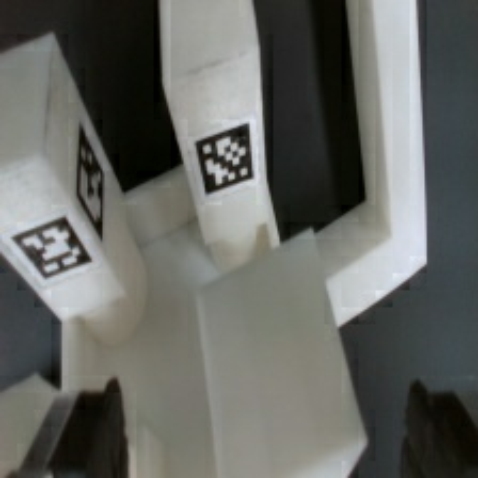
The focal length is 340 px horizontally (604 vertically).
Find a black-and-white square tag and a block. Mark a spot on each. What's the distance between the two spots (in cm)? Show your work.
Black-and-white square tag: at (227, 156), depth ≈ 12.7 cm
Block: at (212, 56), depth ≈ 10.4 cm
Difference across the image ≈ 1.5 cm
Depth difference = 12.7 − 10.4 = 2.3 cm
Straight-line distance = √(difference across the image² + depth difference²) = √(1.5² + 2.3²) = 2.7 cm
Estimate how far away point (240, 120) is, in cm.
11.8
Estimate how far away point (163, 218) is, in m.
0.179
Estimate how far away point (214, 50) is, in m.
0.104
